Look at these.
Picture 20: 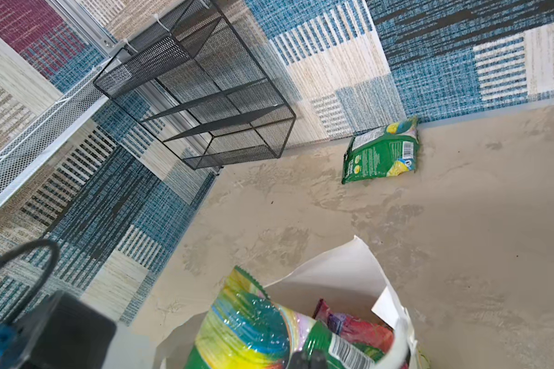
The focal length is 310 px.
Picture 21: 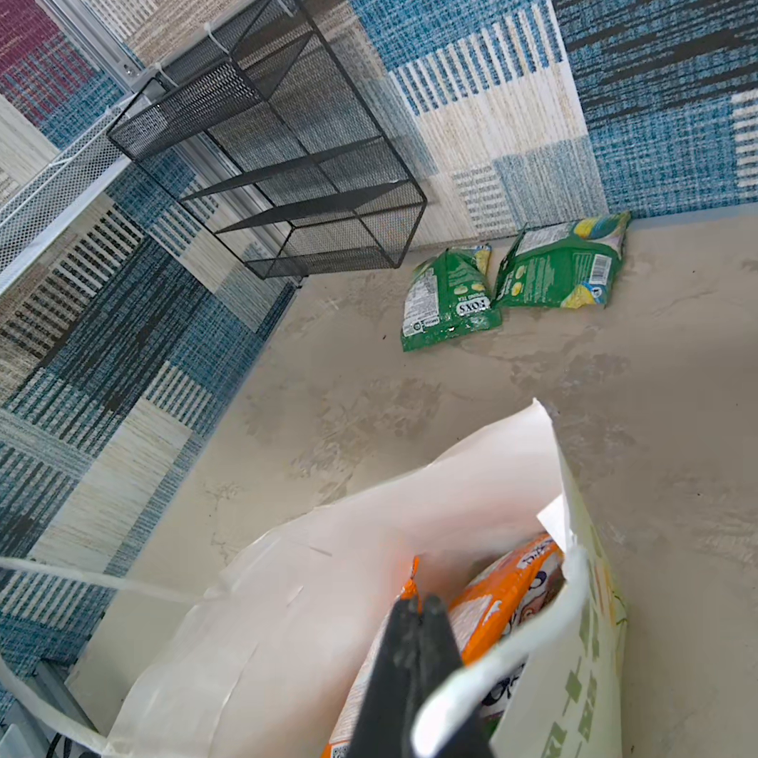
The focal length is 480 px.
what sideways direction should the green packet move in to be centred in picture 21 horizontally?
left
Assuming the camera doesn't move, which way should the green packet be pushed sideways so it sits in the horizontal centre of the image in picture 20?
left
